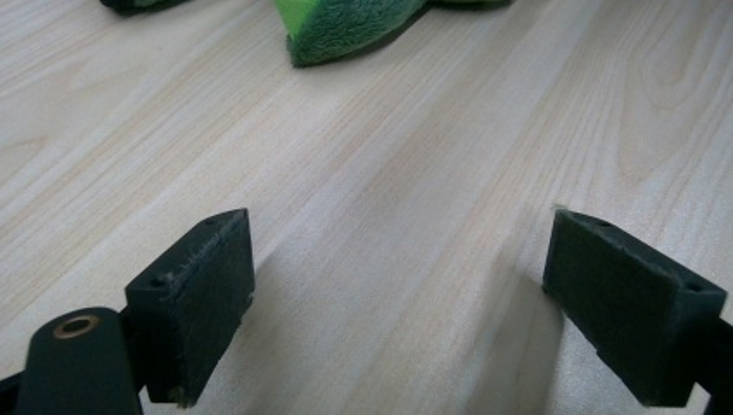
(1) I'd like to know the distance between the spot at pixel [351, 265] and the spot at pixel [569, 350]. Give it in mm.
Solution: Around 60 mm, point to point.
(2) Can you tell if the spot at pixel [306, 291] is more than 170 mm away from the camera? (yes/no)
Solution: No
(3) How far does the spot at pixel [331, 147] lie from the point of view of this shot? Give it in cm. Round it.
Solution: Somewhere near 12 cm.
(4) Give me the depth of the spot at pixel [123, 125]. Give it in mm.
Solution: The depth is 129 mm.
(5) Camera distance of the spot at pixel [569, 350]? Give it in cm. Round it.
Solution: I'd estimate 9 cm.
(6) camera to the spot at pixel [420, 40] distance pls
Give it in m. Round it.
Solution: That's 0.15 m.
